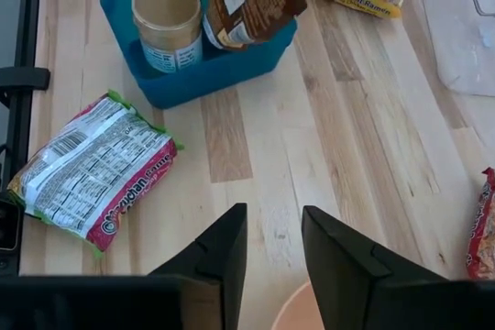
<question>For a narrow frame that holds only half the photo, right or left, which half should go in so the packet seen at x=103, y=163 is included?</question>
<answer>Left</answer>
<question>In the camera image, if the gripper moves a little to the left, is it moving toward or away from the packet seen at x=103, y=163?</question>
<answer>Toward</answer>
